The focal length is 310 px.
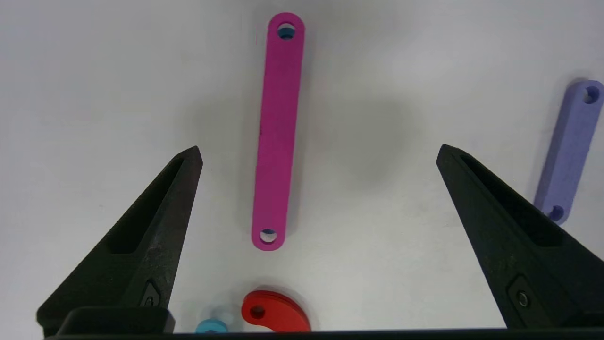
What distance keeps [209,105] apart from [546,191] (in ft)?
0.684

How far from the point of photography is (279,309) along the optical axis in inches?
7.26

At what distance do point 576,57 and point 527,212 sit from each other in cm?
15.7

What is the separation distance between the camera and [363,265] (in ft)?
0.629

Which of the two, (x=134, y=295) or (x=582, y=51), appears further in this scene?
(x=582, y=51)

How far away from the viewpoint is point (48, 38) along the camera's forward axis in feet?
0.558

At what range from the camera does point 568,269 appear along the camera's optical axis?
6.7 centimetres

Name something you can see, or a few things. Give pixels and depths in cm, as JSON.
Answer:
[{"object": "pink bar", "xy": [277, 127], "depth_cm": 16.5}]

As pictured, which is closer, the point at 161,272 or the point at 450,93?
the point at 161,272

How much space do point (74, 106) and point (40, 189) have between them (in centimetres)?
5.5

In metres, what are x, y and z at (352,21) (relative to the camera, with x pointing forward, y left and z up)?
(0.172, -0.031, 0.083)

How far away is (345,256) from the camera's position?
0.625ft

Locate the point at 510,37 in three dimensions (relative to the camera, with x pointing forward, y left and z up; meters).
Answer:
(0.175, -0.123, 0.076)

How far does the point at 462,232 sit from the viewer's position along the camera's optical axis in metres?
0.190

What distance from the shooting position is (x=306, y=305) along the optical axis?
0.637 feet

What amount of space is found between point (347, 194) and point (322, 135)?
39mm

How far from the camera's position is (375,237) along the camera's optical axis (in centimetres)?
18.9

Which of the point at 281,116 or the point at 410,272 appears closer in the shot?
the point at 281,116
